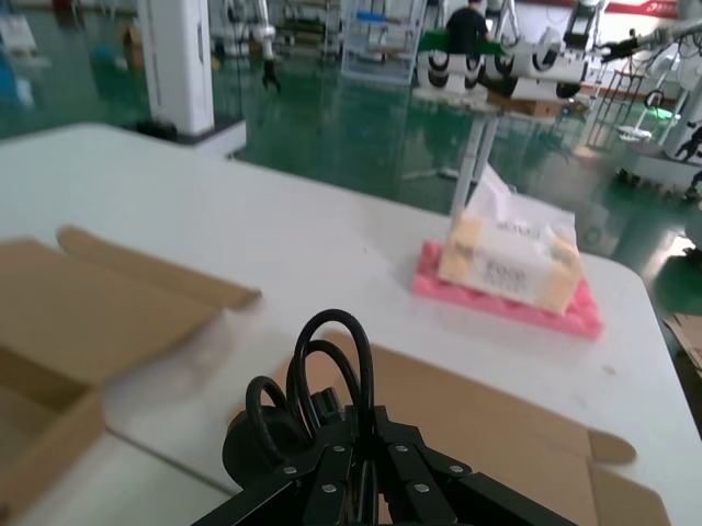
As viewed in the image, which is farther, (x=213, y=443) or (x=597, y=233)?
(x=597, y=233)

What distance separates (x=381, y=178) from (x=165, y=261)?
2059mm

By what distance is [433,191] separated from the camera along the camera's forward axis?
2.420 m

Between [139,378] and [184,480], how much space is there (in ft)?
0.384

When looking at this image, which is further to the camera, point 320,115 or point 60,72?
point 60,72

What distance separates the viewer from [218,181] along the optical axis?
77.8 centimetres

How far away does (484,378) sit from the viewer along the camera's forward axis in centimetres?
43.5

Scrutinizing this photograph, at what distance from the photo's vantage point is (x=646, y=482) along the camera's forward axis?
0.351 meters

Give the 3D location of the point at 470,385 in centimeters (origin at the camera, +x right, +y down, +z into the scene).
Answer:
(11.4, 11.7, 41.9)

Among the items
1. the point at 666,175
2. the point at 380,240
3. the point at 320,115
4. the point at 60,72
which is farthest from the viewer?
the point at 60,72

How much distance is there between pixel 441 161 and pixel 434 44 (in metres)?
2.230

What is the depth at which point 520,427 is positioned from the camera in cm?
37.7

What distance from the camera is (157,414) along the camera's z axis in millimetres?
367

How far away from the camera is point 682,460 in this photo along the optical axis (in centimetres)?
37.3

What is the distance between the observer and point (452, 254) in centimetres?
50.3

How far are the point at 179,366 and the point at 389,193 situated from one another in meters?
1.989

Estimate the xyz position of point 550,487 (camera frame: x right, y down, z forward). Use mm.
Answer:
(150, 169, 323)

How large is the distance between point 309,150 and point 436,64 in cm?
126.9

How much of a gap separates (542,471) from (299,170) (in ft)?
7.533

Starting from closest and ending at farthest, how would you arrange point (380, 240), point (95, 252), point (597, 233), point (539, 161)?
point (95, 252) → point (380, 240) → point (597, 233) → point (539, 161)

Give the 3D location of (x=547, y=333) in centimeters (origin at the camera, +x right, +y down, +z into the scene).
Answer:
(23.0, 8.1, 50.5)

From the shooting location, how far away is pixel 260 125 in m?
3.203
